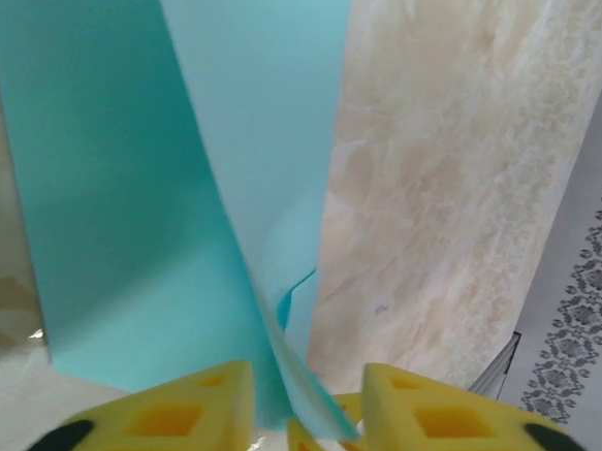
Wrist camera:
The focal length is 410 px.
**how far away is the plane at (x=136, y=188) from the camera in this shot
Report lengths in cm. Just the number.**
9.5

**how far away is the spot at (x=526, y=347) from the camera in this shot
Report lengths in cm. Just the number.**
66.2

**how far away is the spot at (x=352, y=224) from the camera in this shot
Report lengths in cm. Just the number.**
17.4

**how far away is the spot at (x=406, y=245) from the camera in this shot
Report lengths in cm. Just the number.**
22.0

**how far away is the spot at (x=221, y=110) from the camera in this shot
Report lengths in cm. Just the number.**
10.5

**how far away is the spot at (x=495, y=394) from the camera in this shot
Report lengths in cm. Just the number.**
68.3

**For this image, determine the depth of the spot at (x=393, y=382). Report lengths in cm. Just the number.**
7.9

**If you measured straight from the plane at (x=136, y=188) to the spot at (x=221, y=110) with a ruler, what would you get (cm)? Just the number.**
2.9

